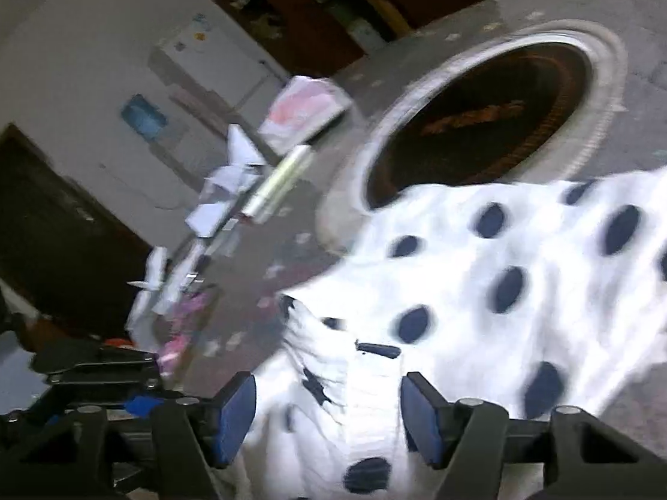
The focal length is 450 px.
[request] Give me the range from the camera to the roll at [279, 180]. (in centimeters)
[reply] 62.7
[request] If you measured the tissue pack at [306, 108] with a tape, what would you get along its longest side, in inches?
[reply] 5.4
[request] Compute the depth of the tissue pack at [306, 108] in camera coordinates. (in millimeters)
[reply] 606
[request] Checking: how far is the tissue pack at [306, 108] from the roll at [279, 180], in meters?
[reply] 0.112
